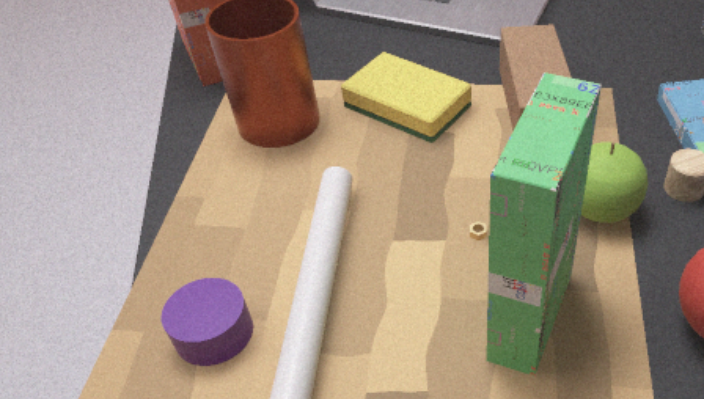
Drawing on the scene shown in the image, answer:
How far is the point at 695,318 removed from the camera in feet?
1.393

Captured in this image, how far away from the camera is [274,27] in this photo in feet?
2.119

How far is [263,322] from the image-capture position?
51.1cm

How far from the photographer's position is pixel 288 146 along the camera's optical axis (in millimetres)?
648

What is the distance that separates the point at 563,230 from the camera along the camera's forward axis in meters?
0.393

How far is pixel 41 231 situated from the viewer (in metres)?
1.653

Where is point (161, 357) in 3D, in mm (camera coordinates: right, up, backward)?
(-127, -107, -502)

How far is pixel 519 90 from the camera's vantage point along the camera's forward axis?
1.940 feet

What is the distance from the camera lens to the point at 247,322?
1.625 ft

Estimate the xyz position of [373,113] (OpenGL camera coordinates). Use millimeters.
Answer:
(20, 78, -659)

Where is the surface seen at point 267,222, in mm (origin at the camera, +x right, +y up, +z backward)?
(-65, -19, -583)

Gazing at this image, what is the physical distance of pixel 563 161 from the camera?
345 mm
